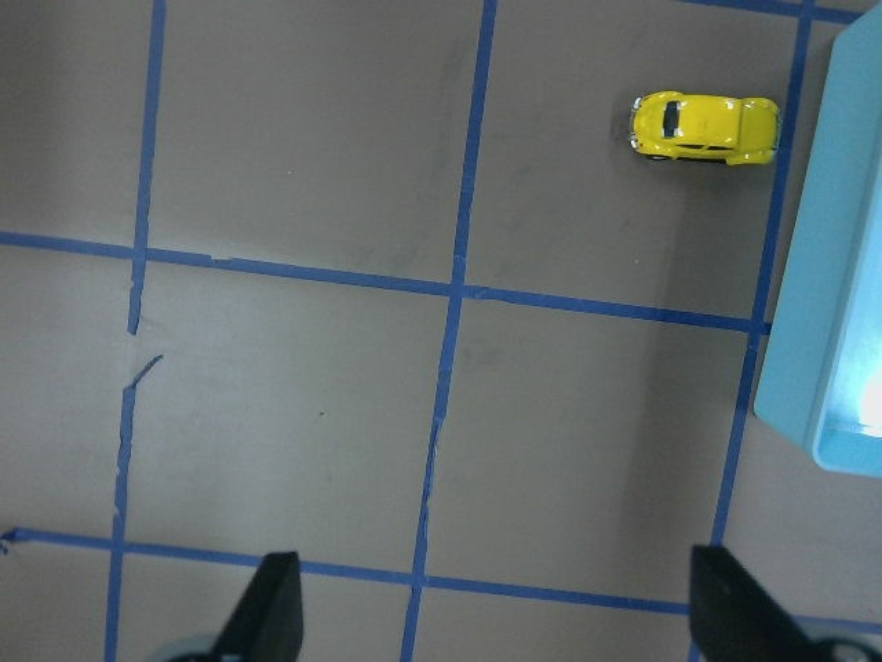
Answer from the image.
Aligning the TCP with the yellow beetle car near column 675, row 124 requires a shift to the right.
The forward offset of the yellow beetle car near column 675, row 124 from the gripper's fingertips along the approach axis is 12.8in.
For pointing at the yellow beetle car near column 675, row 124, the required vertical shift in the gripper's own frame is up.
